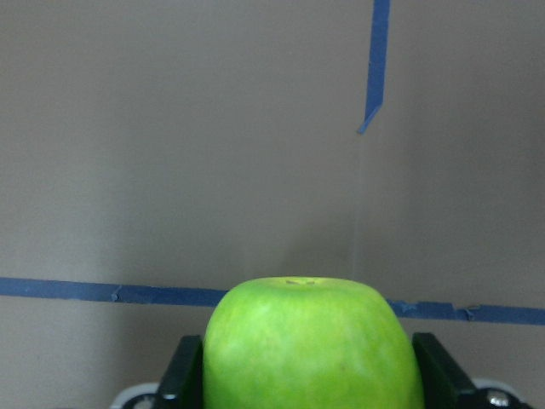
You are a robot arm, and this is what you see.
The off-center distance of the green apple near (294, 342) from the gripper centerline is 0.5 centimeters to the left.
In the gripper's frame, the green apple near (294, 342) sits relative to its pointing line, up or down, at 0.4 centimeters up.
